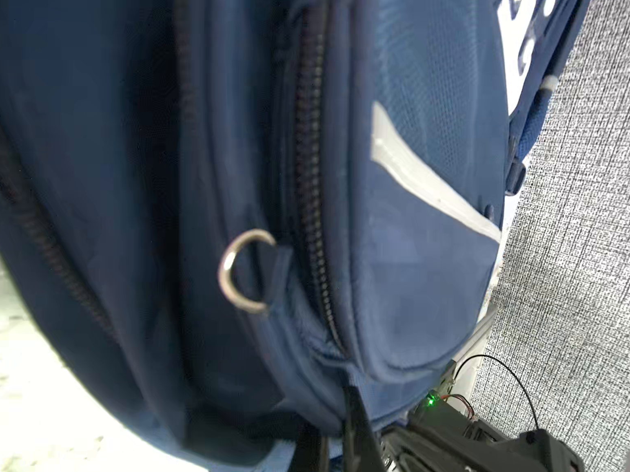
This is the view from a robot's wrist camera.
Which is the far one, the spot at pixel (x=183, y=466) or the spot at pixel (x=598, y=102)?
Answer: the spot at pixel (x=598, y=102)
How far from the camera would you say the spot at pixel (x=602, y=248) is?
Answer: 42.9 cm
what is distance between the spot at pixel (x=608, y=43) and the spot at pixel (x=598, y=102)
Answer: 7.7 cm
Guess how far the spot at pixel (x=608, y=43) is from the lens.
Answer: 39.2 cm
